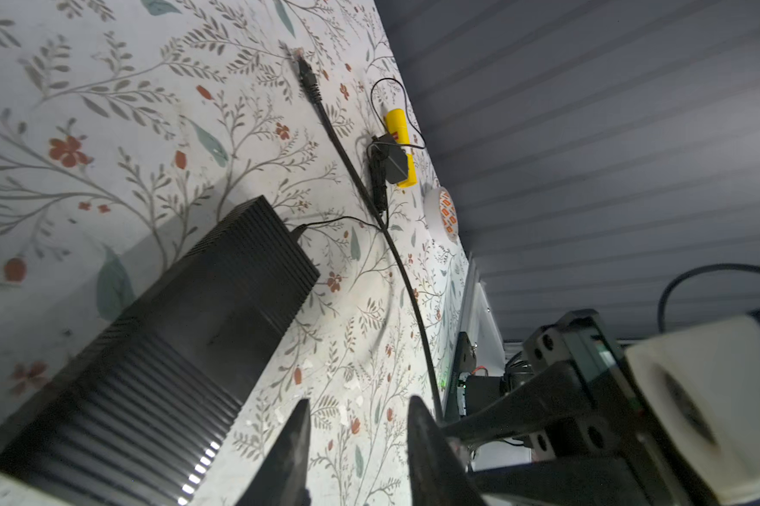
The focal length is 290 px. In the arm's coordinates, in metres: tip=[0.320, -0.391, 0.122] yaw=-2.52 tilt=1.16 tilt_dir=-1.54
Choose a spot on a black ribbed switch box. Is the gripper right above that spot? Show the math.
Black ribbed switch box: pixel (178, 347)
Where the gripper would land: (222, 404)
Gap right in the picture ≈ -0.027 m
Gap up in the picture ≈ 0.023 m
Picture right, in the arm's axes = (cos(yaw), sin(yaw)) = (cos(-2.52), sin(-2.52)) = (-0.813, -0.582)
Picture up, in the arm's axes = (-sin(yaw), cos(yaw)) = (0.582, -0.813)
Move = gap right × picture right + gap up × picture up = -0.027 × (-0.813, -0.582) + 0.023 × (0.582, -0.813) = (0.035, -0.003) m
Target = tip + move = (0.320, -0.391) + (0.035, -0.003) = (0.355, -0.394) m
Distance to move = √(0.035² + (-0.003)²) = 0.035 m
Lined up (within 0.02 m)? 0.035 ≥ 0.02, so no
